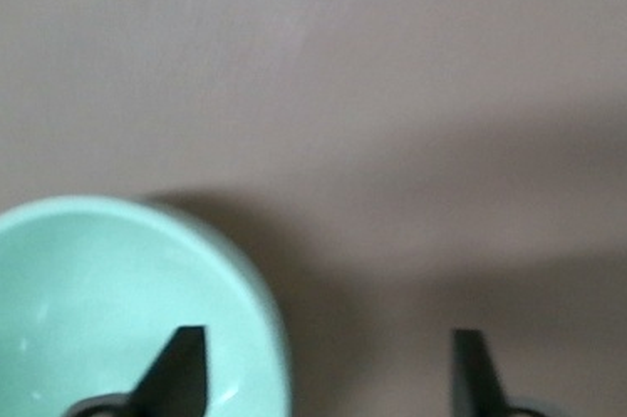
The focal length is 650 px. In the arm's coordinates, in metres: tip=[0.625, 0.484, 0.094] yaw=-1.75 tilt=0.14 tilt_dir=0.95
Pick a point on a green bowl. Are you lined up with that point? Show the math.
Green bowl: pixel (57, 302)
Where the gripper would land: (377, 260)
Offset right in the picture ≈ -0.129 m
Offset up in the picture ≈ -0.015 m
Picture right, in the arm's axes = (cos(yaw), sin(yaw)) = (cos(-1.75), sin(-1.75)) = (-0.178, -0.984)
Picture up, in the arm's axes = (-sin(yaw), cos(yaw)) = (0.984, -0.178)
Move = offset right × picture right + offset up × picture up = -0.129 × (-0.178, -0.984) + (-0.015) × (0.984, -0.178) = (0.008, 0.130) m
Target = tip + move = (0.625, 0.484) + (0.008, 0.130) = (0.633, 0.614) m
Length of the move = √(0.008² + 0.130²) = 0.130 m
Lined up (within 0.02 m)? 0.130 ≥ 0.02, so no
